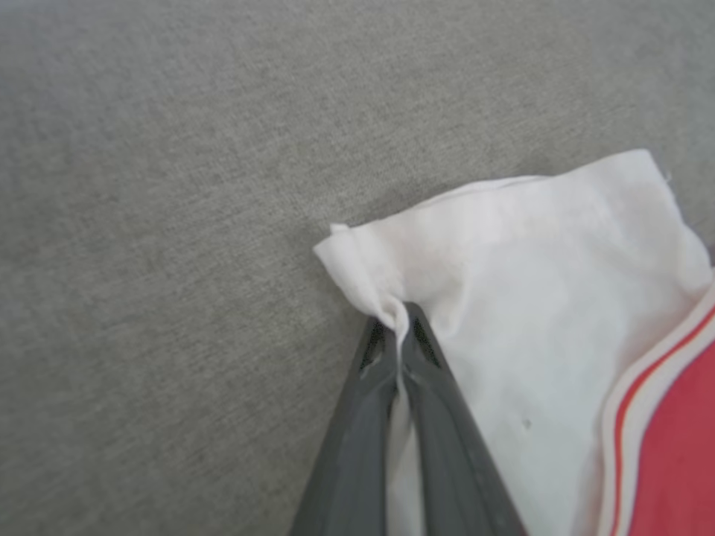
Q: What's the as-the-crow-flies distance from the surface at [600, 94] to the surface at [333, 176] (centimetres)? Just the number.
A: 14.3
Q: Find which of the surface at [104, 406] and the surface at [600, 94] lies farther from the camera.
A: surface at [600, 94]
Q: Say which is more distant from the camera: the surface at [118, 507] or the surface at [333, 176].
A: surface at [333, 176]
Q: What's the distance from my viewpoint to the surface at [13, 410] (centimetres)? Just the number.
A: 10.7
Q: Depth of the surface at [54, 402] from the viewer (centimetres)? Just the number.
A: 10.9
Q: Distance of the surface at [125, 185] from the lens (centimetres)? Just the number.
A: 12.5
